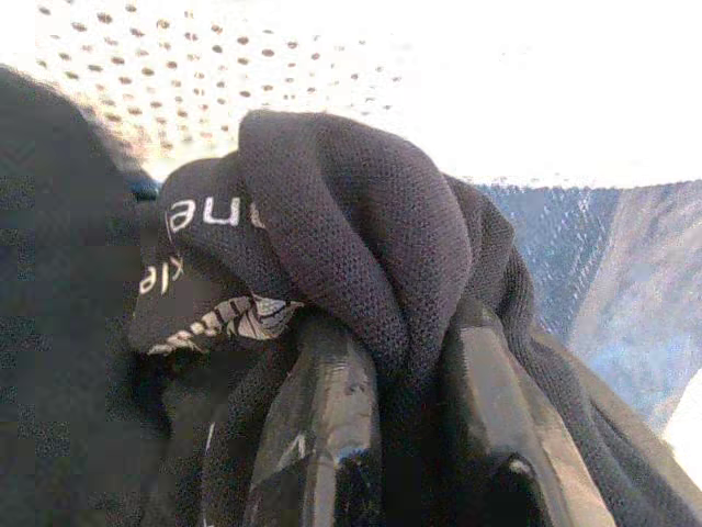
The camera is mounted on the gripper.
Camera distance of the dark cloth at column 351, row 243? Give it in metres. around 0.08 metres
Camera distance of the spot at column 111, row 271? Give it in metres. around 0.13 metres
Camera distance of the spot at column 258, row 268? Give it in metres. around 0.08 metres
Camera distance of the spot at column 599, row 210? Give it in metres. around 0.25 metres
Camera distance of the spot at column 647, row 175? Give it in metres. around 0.23 metres
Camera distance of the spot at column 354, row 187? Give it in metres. around 0.08 metres
